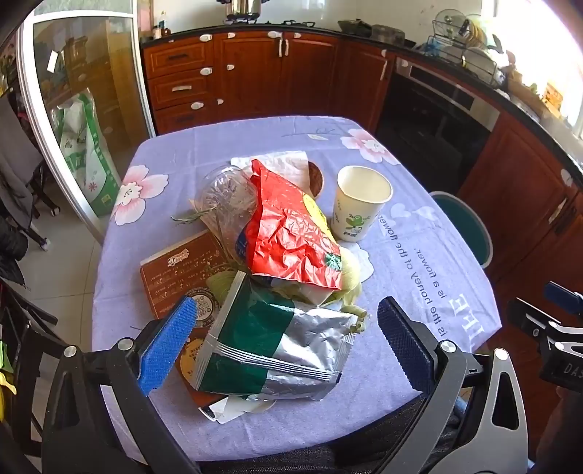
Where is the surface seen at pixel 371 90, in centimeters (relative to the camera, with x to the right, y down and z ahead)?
(48.0, -80.9, 98.2)

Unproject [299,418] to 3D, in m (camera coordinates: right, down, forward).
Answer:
(0.014, 0.171, 0.160)

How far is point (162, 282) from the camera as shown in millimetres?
213

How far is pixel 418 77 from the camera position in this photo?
0.65 metres

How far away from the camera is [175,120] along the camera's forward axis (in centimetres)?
117.9

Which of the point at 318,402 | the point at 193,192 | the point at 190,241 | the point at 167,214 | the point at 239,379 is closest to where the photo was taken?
the point at 239,379

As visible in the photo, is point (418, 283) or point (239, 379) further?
point (418, 283)

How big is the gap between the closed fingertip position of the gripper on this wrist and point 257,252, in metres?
0.04

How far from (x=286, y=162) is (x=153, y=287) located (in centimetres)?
25.4

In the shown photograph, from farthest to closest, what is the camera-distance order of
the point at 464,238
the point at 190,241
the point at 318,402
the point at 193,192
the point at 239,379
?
the point at 464,238 > the point at 193,192 > the point at 190,241 > the point at 318,402 > the point at 239,379

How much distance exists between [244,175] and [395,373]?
0.857ft

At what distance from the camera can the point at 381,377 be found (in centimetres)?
18.5

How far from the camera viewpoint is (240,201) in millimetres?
192

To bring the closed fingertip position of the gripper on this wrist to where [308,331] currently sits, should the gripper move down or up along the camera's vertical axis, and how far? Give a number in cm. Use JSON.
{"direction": "down", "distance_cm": 4.2}

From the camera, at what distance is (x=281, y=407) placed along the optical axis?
166 mm

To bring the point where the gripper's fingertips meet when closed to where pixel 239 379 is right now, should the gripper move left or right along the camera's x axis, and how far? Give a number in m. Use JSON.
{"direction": "left", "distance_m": 0.035}

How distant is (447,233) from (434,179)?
623 millimetres

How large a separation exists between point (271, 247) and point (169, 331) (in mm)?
94

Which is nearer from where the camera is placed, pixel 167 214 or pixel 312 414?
pixel 312 414

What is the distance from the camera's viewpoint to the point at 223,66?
100.1 cm

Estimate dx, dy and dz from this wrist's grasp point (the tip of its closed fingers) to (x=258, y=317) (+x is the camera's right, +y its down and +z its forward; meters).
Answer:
(-0.019, 0.026, 0.030)

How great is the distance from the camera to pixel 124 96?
2.373 feet

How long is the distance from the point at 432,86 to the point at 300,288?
3.223 feet

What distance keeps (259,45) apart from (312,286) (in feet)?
4.60

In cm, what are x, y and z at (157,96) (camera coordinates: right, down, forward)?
(-77.1, -85.2, 100.2)

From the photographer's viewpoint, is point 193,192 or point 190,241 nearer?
point 190,241

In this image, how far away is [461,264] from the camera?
0.28m
